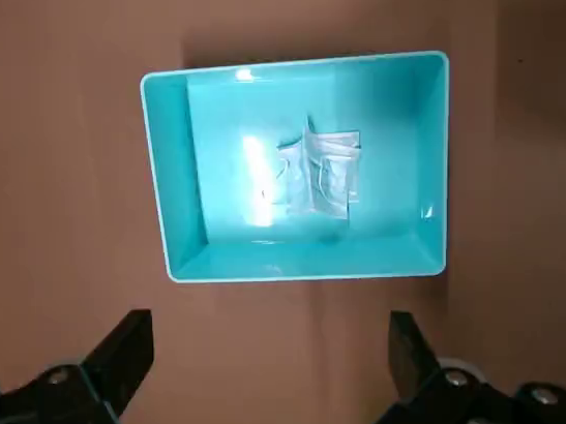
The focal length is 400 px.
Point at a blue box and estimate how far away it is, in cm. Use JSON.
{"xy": [173, 176], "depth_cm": 48.7}
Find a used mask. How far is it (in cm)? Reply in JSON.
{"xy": [321, 176], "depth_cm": 53.5}
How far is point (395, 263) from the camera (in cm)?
47.0
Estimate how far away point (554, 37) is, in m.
0.479
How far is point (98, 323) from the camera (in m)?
0.610
